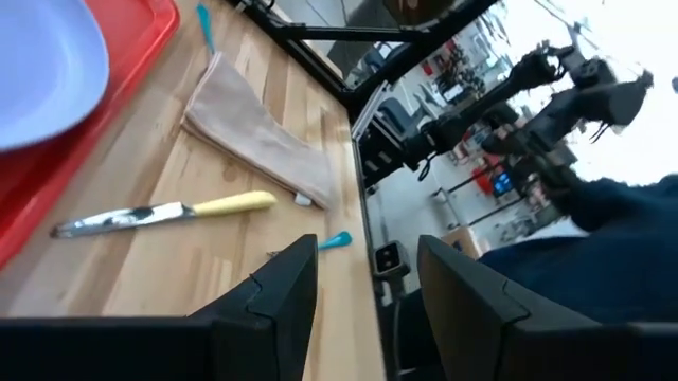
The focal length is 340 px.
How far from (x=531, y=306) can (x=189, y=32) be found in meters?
0.531

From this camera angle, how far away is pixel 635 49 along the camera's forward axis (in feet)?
11.506

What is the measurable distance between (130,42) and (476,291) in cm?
43.1

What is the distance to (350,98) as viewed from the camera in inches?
31.55

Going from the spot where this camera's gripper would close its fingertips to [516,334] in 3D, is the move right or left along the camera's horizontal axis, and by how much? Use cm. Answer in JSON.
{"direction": "right", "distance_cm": 1.9}

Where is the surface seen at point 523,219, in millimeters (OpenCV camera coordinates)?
(2289, 326, 4281)

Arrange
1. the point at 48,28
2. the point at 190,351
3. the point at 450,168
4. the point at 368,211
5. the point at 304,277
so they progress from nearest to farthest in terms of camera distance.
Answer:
the point at 190,351
the point at 304,277
the point at 48,28
the point at 368,211
the point at 450,168

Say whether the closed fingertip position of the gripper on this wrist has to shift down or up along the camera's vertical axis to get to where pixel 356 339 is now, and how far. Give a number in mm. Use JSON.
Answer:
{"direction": "down", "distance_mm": 155}

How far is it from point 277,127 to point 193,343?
485 millimetres

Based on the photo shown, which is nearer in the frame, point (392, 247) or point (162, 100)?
point (162, 100)

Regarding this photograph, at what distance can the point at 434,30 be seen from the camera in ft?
2.248

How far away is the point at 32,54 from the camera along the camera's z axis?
10.35 inches

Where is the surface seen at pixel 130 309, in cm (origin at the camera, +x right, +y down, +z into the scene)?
(-14.7, 8.1, 23.7)

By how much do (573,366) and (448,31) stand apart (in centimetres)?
74.9

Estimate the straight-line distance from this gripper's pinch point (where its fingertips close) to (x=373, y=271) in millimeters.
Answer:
411

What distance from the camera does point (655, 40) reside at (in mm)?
3424

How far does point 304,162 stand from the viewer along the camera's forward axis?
517mm

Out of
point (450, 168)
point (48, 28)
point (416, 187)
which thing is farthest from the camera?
point (450, 168)

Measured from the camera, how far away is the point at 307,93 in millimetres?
680

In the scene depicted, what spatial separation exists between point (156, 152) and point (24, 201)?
0.126m

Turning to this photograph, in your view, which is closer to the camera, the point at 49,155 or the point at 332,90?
the point at 49,155

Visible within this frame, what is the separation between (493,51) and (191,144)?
4.824 meters

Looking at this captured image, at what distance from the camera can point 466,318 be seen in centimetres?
7.5

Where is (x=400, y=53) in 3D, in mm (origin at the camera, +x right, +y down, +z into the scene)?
(127, -299, 730)

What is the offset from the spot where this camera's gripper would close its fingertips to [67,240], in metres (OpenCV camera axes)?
(-0.194, 0.013, 0.119)

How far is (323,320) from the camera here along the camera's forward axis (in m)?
0.382

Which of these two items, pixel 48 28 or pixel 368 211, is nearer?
pixel 48 28
